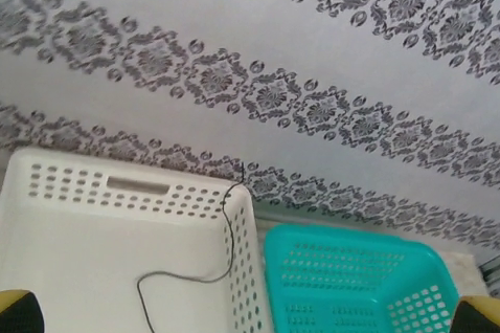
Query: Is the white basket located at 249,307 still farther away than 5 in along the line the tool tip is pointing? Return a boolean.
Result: true
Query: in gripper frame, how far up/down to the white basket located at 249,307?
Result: 9.8 in down
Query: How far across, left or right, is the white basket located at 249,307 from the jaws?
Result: 0.2 in right
